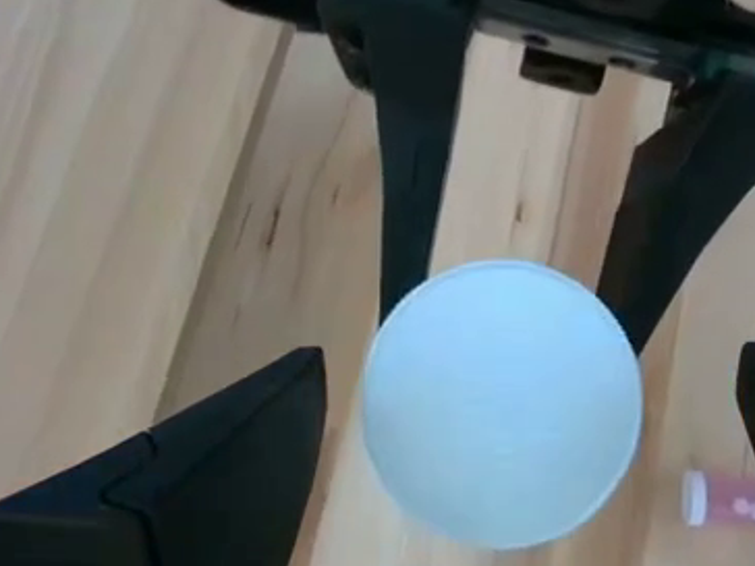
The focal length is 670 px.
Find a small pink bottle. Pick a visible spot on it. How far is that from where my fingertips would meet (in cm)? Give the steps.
Where the fingertips would meet: pixel (531, 377), depth ≈ 11.0 cm
Small pink bottle: pixel (726, 500), depth ≈ 35.0 cm
Ahead = object depth - fingertip depth = 35.0 - 11.0 = 24.0 cm
Right of the fingertips ≈ 12.5 cm
Down from the fingertips ≈ 10.7 cm
Straight-line distance = √(ahead² + right² + down²) = √(24.0² + 12.5² + 10.7²) = 29.1 cm
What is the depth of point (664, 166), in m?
0.144
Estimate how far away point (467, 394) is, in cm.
9.7
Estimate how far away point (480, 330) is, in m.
0.098
